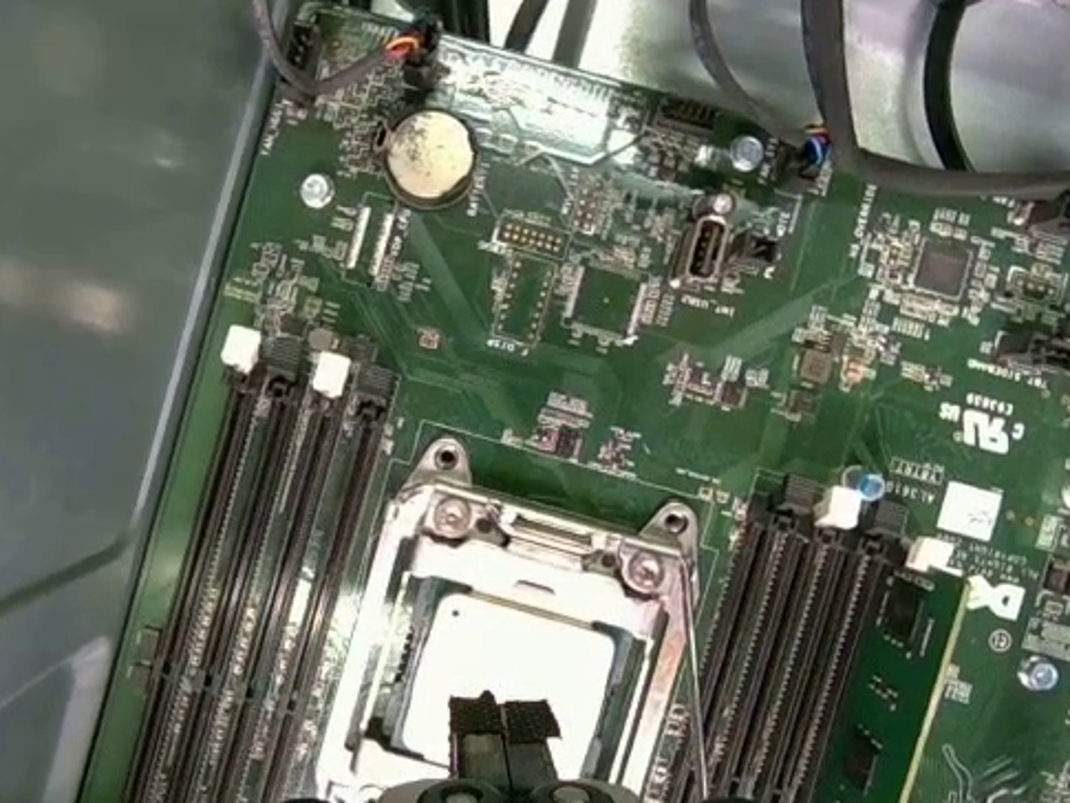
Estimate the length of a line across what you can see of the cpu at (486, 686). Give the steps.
Actual span ≈ 4.3 cm
Edge pixels: (418, 667), (599, 719)
Span in pixels = √((599 - 418)² + (719 - 667)²) = 188 px
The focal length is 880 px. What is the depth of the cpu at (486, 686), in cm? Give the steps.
Depth = focal length × actual span / span in pixels = 880 × 4.3 / 188 = 20.1 cm
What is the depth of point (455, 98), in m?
0.20
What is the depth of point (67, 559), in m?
0.17
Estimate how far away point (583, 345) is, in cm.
20.4
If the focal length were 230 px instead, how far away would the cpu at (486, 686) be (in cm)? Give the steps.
Depth = focal length × actual span / span in pixels = 230 × 4.3 / 188 = 5.3 cm
